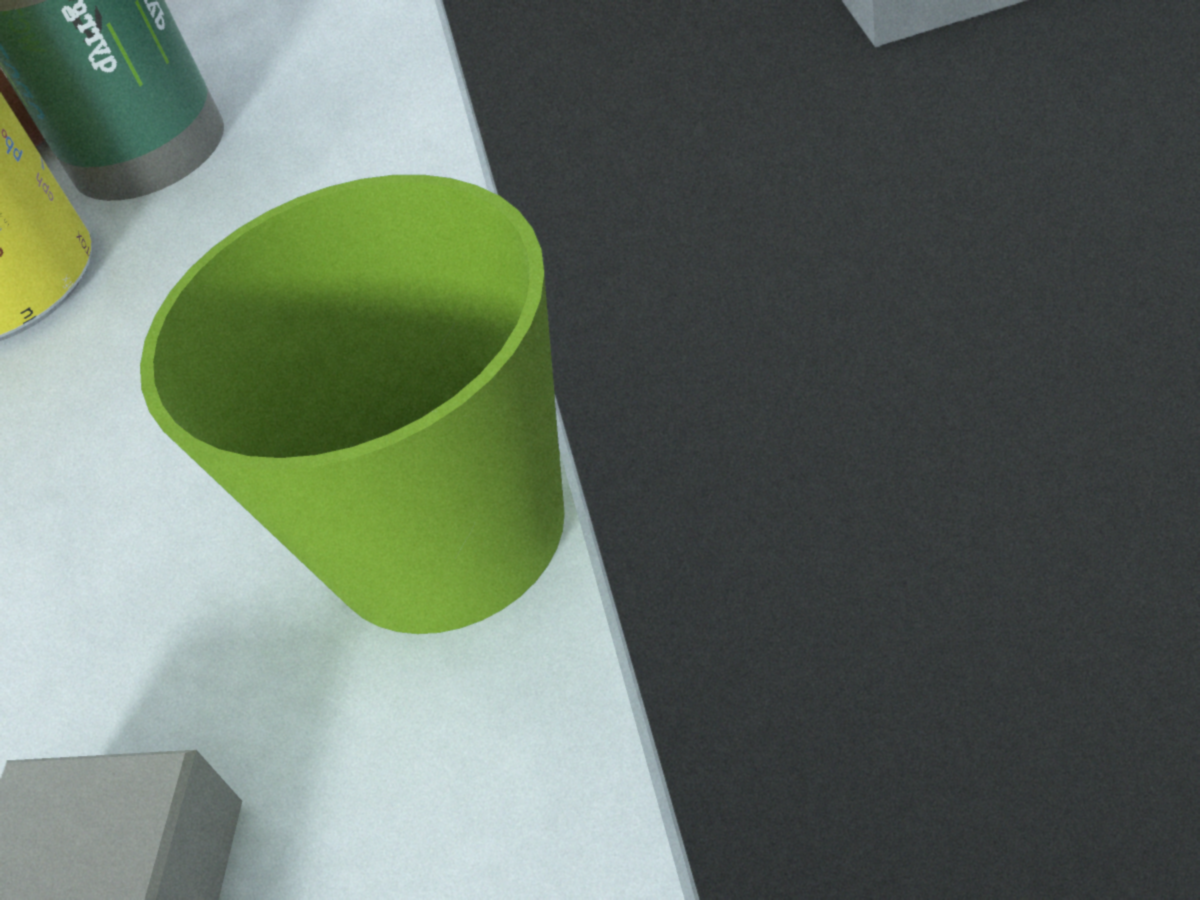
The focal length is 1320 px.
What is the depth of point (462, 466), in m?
0.268
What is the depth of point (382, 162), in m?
0.452
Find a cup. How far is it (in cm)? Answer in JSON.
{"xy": [361, 363], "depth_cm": 33.5}
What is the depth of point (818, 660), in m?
1.069
